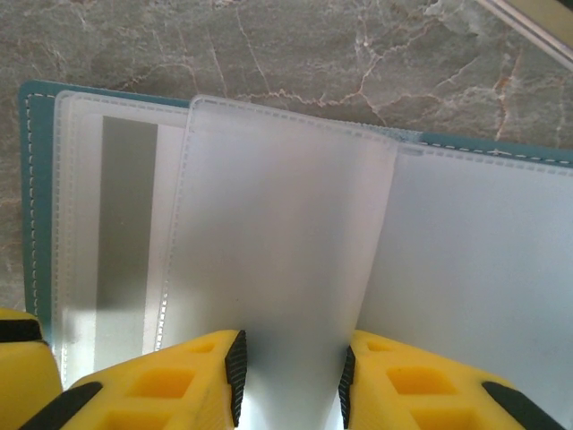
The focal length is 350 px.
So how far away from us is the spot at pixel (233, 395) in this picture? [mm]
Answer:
79
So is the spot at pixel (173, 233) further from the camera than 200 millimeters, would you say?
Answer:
no
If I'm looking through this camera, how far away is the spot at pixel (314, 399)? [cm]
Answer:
9
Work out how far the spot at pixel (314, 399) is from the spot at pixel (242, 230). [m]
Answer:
0.05
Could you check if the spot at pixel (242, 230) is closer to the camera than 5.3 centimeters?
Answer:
no
